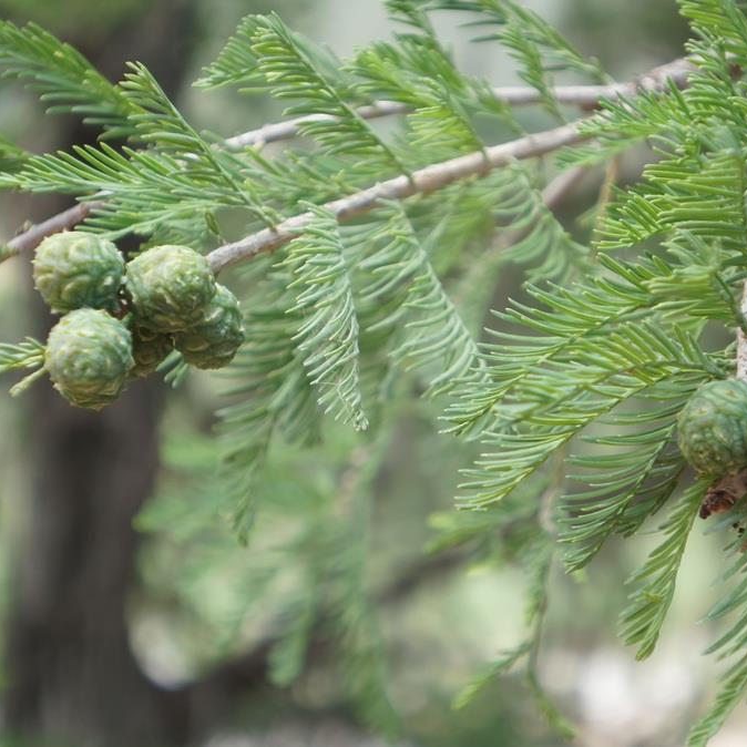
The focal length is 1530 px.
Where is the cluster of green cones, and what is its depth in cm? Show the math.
Location: (130, 314)
Edges: (44, 300), (242, 319)
Size in pixels = sqrt((242 - 44)^2 + (319 - 300)^2) = 199 px
Actual size ≈ 4.7 cm
Depth = focal length * actual size / size in pixels = 1530 * 4.7 / 199 = 36.1 cm
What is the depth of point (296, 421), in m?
0.494
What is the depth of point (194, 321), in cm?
36.8
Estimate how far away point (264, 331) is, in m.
0.484
